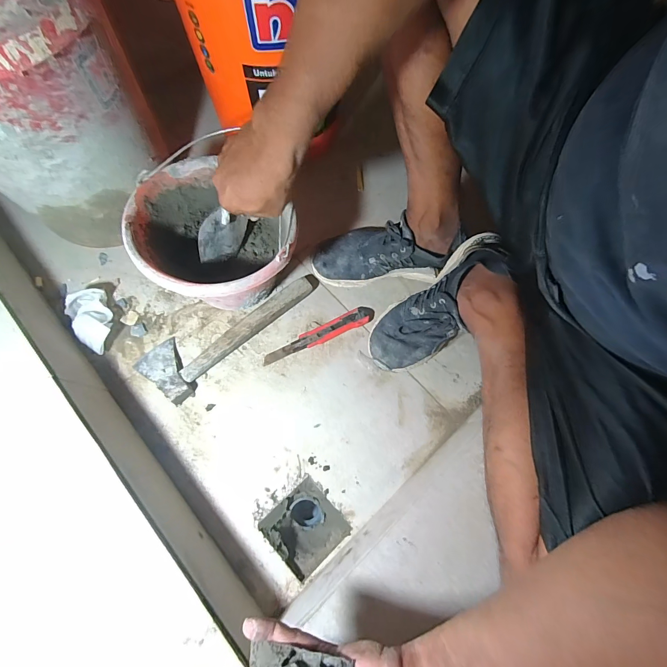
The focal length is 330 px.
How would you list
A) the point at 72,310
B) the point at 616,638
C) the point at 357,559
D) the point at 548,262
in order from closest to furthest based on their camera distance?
the point at 616,638
the point at 548,262
the point at 357,559
the point at 72,310

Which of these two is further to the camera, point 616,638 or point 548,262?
point 548,262

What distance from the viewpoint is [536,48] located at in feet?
1.083

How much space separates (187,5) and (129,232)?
337 millimetres

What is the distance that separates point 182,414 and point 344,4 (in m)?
0.550

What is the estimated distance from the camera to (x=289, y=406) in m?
0.561

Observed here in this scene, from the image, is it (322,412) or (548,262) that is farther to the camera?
(322,412)

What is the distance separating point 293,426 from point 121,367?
0.312 meters

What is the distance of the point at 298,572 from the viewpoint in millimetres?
495

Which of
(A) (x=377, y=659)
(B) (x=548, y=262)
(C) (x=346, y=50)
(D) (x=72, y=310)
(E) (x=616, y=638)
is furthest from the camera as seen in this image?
(D) (x=72, y=310)

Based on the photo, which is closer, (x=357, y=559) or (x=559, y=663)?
(x=559, y=663)

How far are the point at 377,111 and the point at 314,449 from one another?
700mm

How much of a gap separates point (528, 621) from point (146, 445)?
1.744 feet

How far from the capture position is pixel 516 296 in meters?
0.455

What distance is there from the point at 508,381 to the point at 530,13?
361mm

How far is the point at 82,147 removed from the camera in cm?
46.2

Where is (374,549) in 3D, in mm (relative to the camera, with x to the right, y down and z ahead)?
(49, 259, 400)

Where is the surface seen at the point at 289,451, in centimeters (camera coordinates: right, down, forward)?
(-7.1, 19.0, 53.9)

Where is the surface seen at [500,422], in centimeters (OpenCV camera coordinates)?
(18.4, 9.8, 36.7)

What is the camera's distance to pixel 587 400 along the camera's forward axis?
32.5cm

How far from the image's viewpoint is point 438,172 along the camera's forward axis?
18.64 inches

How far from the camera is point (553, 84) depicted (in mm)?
325

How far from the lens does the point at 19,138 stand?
417 mm
